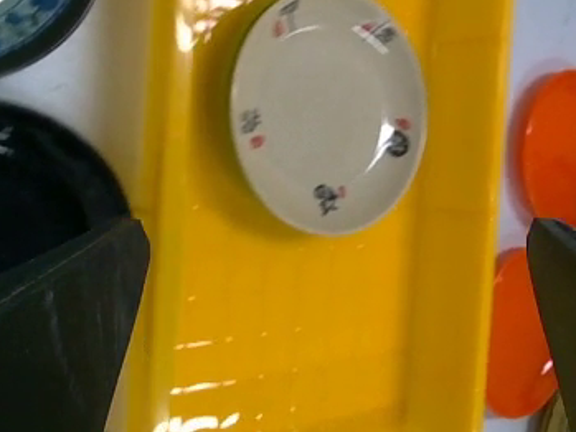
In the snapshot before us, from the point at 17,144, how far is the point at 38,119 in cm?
1.5

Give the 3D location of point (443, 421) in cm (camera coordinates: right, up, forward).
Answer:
(11.5, -15.1, 47.9)

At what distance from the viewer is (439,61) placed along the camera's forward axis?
46.7 cm

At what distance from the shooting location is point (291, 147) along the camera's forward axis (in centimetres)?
39.9

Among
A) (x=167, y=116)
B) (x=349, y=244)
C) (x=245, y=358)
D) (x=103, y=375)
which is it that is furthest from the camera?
(x=349, y=244)

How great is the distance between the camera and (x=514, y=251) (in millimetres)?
540

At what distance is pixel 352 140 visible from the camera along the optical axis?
16.70 inches

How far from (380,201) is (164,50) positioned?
0.179 meters

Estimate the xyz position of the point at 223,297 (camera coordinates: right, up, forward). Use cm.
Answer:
(-3.7, -4.8, 39.4)

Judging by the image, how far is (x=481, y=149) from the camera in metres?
0.449

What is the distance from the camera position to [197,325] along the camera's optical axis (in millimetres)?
387

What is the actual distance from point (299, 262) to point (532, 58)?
28.8cm

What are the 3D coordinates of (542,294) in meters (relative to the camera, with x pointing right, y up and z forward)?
(0.054, -0.017, 0.134)

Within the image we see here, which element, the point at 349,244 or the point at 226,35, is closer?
the point at 226,35

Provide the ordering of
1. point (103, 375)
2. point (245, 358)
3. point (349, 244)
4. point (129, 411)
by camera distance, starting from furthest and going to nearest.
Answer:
point (349, 244) > point (245, 358) > point (129, 411) > point (103, 375)

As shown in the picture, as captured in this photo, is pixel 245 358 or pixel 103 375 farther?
pixel 245 358

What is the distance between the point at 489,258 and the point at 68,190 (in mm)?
281

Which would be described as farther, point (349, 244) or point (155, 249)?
point (349, 244)

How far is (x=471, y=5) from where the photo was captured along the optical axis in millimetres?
450

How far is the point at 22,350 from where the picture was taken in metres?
0.101

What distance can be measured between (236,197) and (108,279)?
0.857 feet

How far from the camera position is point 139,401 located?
0.344m

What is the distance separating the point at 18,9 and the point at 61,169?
7.9 centimetres
